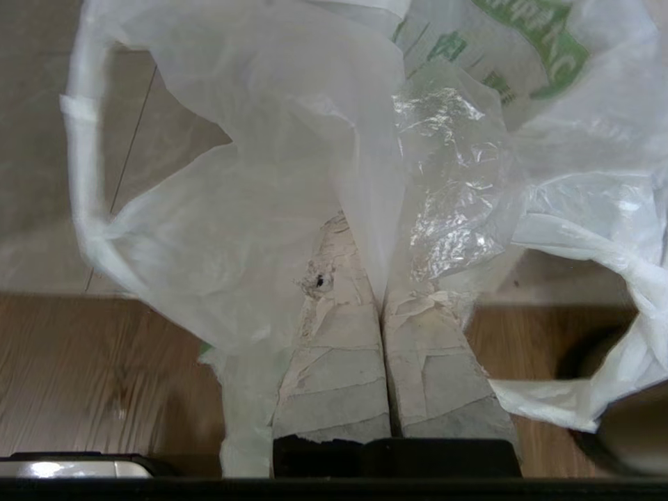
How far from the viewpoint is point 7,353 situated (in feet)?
2.427

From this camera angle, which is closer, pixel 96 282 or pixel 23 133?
pixel 96 282

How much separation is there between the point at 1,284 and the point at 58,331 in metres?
0.161

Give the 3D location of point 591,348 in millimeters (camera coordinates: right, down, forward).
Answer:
(399, 152, 696)

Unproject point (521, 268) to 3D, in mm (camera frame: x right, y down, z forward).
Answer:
(316, 30, 760)

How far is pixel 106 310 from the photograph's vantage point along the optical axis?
0.766 metres

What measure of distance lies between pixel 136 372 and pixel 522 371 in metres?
0.612

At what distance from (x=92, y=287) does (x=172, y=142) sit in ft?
1.092

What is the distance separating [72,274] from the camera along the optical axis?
0.800 m

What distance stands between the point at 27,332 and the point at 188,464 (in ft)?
1.219

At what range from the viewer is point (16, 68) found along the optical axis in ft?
3.440

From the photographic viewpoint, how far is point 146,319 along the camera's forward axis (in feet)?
2.476

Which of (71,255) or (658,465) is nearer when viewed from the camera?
(658,465)

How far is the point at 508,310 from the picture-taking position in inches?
28.89

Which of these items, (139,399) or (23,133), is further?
(23,133)

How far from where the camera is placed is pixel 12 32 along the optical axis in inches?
43.66

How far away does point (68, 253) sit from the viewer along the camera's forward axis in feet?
2.684
